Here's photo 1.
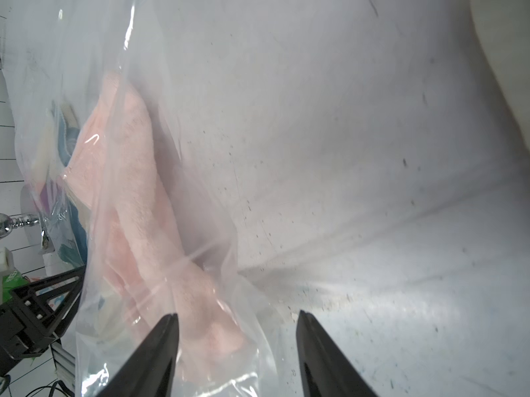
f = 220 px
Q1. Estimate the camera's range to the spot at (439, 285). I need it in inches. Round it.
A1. 5 inches.

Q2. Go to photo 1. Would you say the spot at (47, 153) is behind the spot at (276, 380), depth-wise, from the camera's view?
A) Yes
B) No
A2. A

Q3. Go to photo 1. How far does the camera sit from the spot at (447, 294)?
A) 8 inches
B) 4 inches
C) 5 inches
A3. C

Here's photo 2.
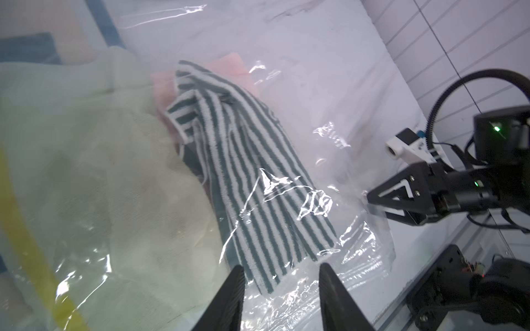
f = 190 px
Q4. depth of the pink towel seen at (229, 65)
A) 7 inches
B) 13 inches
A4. B

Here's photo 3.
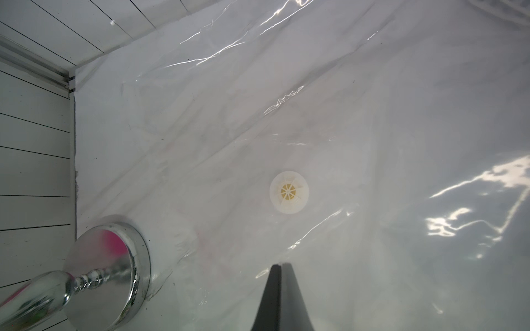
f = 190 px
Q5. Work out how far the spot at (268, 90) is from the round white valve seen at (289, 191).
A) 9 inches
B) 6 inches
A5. B

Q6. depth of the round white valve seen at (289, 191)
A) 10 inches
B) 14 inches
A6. A

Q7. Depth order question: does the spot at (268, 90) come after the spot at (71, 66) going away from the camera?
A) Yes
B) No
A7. B

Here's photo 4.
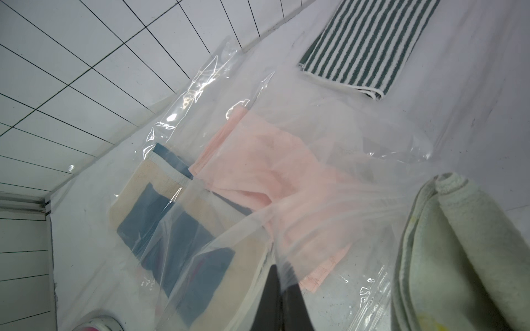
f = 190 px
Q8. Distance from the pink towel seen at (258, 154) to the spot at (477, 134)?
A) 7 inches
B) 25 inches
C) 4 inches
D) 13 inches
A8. D

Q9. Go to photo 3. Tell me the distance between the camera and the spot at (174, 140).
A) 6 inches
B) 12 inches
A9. B

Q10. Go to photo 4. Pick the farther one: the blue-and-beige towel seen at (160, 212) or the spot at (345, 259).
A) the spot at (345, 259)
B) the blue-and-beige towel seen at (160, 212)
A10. B

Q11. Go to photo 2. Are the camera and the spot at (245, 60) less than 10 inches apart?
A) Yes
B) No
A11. B

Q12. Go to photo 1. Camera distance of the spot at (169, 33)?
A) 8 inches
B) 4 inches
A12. A

